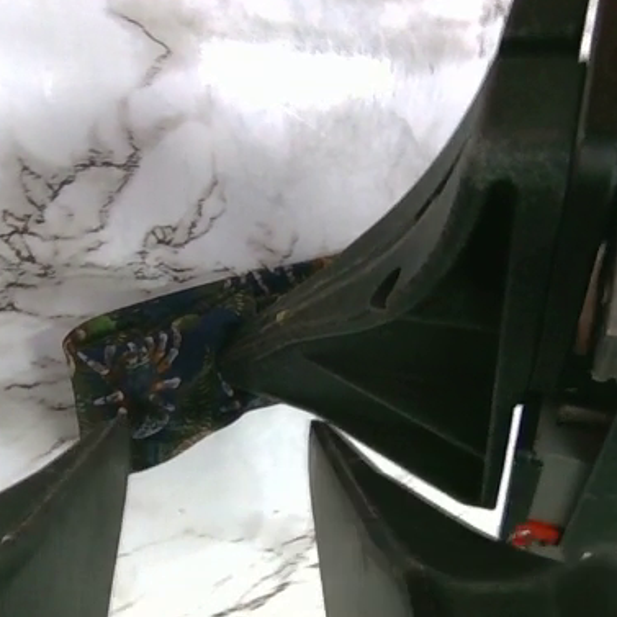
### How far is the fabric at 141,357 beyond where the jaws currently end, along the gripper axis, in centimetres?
2.8

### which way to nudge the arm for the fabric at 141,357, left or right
left

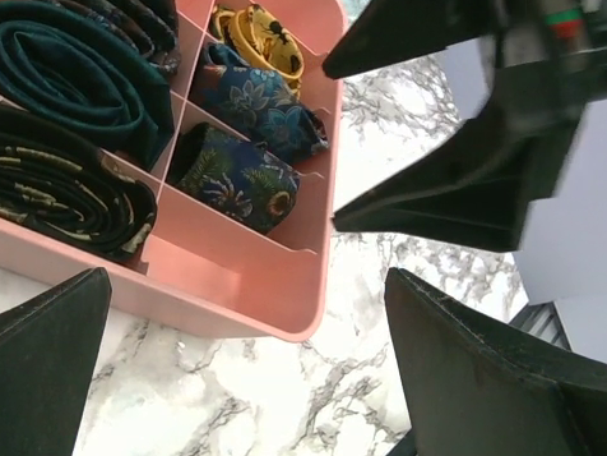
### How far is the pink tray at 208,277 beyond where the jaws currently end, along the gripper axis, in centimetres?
11.7

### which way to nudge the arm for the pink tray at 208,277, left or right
left

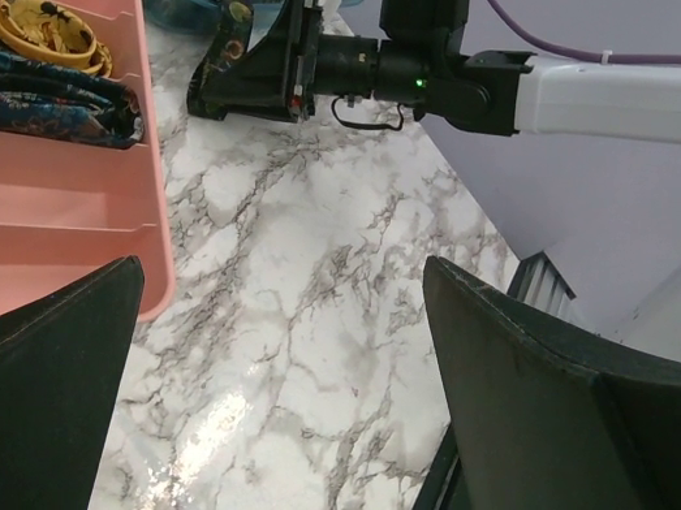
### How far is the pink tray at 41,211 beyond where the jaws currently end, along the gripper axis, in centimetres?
14.7

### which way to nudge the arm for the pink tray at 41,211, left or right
left

